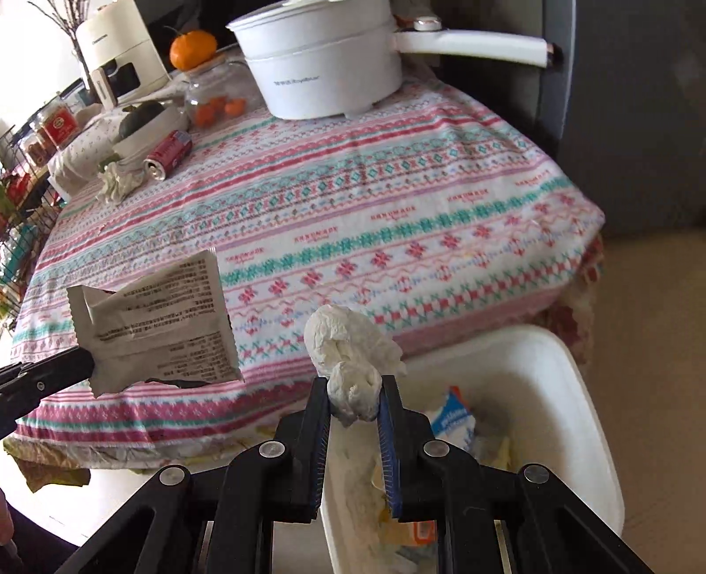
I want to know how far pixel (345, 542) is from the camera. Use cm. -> 19.9 cm.
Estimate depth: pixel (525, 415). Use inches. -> 12.6 in.
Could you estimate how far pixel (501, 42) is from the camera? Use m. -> 0.284 m.
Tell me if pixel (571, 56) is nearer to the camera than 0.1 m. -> No.
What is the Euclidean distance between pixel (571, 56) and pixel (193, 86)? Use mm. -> 584 mm.
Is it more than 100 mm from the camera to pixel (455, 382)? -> Yes.
